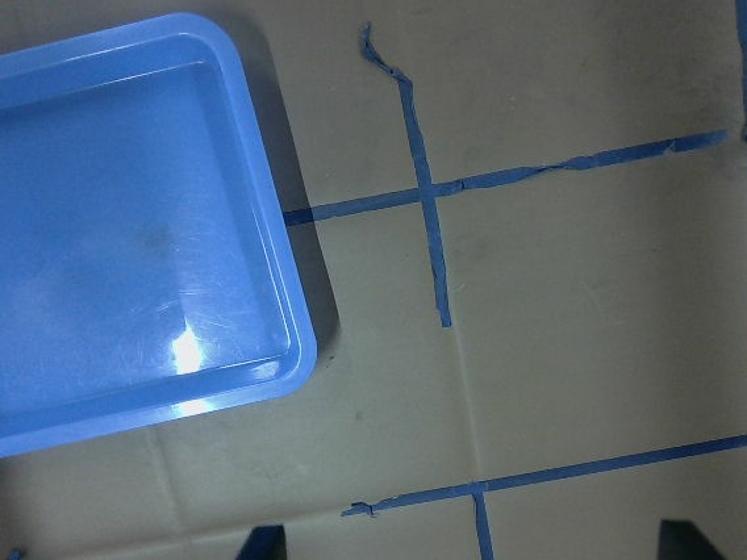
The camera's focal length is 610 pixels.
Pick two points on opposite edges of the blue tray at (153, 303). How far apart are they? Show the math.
Actual span ≈ 26.3 cm
Edge pixels: (78, 38), (162, 421)
Span in the image = √((162 - 78)² + (421 - 38)²) = 392 px
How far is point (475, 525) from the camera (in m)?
0.504
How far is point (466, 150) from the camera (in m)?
0.436
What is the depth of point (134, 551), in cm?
50.8
